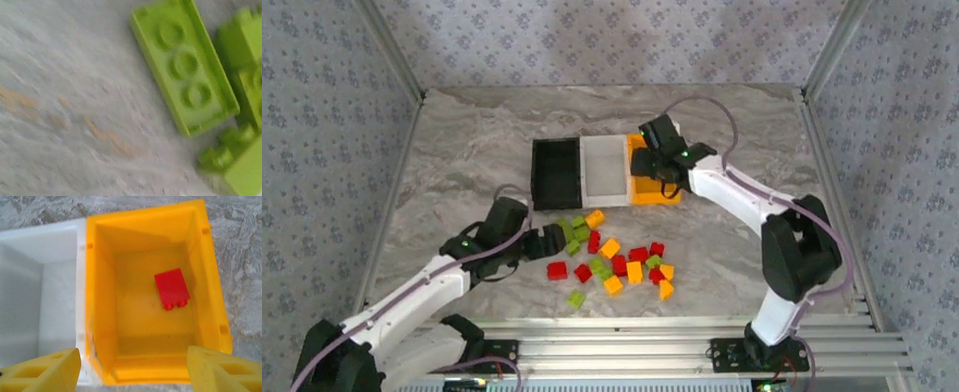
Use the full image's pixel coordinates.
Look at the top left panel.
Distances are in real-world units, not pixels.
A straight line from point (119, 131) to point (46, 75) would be 4.1cm long.
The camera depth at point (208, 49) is 16.3cm.
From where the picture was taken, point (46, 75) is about 15.7cm away.
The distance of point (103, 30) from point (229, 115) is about 7.3cm.
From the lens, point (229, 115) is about 15.9cm away.
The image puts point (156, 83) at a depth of 16.8cm.
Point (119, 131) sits 16.1cm from the camera.
